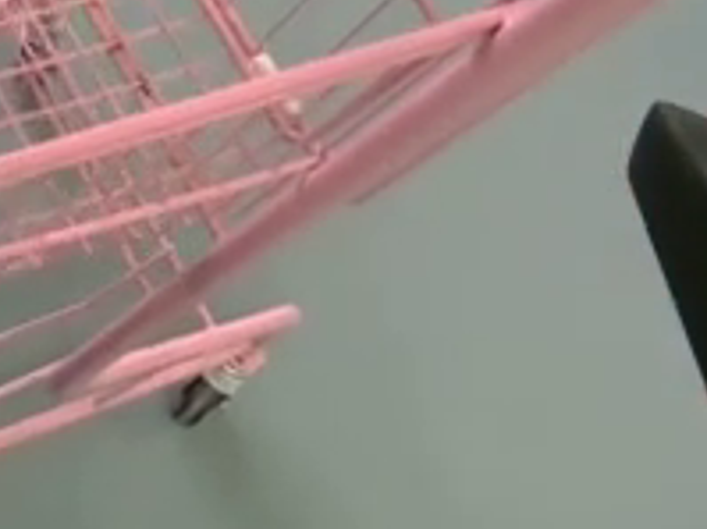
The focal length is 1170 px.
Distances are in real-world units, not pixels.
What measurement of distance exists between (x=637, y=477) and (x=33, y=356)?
628 mm

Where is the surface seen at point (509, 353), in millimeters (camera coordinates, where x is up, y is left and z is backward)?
(-90, -150, -1258)

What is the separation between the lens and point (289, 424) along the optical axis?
3.717 feet

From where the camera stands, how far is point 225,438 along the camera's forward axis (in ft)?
3.619

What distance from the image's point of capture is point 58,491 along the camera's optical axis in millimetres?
1022

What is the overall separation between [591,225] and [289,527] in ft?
1.601

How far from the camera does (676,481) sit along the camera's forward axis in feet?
4.255

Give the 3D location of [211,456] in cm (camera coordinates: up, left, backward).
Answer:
(-18.0, 13.5, -109.3)

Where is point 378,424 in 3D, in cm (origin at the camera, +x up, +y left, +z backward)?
(-15.6, -1.8, -117.3)

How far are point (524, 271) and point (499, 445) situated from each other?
0.189 m

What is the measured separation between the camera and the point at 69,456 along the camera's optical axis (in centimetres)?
103.4

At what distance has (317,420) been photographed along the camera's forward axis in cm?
114.6

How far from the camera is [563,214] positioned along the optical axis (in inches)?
52.62

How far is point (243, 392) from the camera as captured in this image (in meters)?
1.122

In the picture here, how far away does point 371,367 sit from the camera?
3.888 feet
